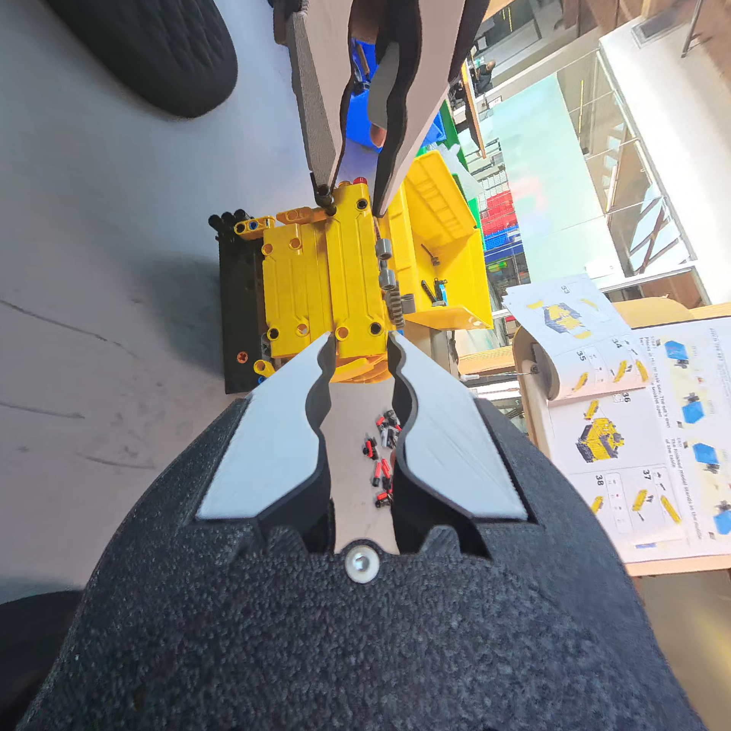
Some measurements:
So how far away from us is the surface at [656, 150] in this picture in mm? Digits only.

3572

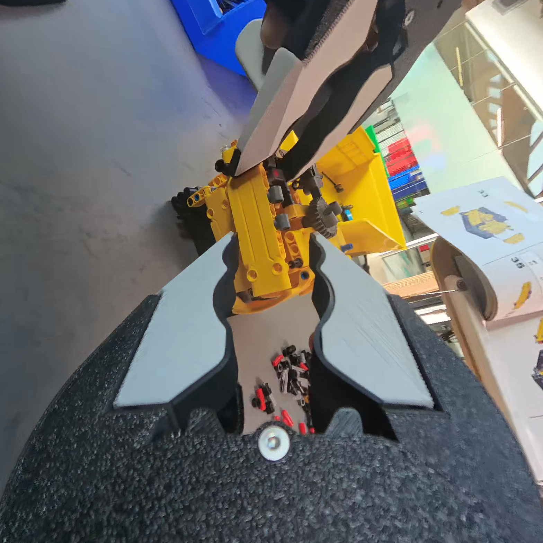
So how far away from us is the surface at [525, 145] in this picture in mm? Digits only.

3592

